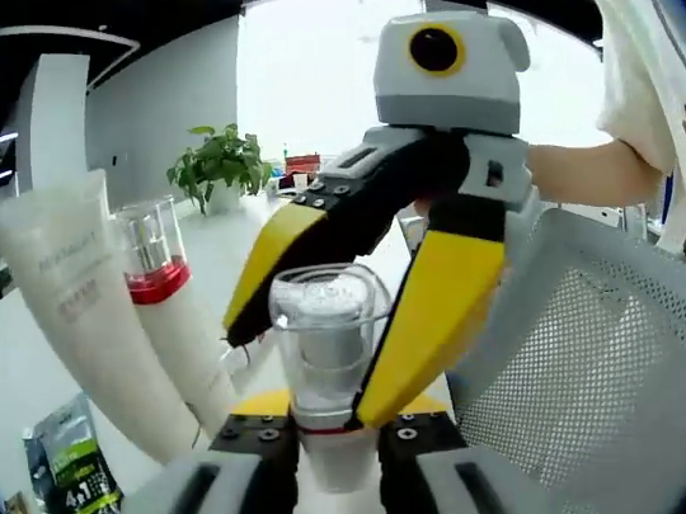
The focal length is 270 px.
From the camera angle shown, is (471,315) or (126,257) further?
(126,257)

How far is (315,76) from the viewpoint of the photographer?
1987mm

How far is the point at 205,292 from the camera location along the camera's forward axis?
0.354m

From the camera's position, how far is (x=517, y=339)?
0.532 ft

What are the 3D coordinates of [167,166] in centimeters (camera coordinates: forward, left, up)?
(225.0, 182.9, 96.3)

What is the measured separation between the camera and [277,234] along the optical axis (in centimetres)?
8.1

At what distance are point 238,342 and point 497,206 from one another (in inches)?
3.71

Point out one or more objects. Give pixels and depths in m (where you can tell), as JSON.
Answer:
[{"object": "potted plant", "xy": [224, 160], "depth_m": 0.786}, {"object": "grey mesh chair", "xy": [601, 357]}, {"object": "small white bottle", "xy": [328, 343]}, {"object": "tall white tube", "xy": [80, 306]}]

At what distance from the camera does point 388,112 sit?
0.127 metres

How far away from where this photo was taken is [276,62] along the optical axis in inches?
76.13

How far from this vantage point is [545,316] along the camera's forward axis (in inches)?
5.75

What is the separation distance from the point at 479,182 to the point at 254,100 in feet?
8.529

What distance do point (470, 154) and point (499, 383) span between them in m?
0.167

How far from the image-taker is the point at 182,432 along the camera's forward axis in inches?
4.13

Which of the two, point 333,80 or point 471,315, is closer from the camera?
point 471,315

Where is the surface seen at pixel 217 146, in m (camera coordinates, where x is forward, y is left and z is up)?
(0.784, 0.421, 0.379)

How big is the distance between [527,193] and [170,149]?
300.4cm

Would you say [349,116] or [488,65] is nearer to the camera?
[488,65]
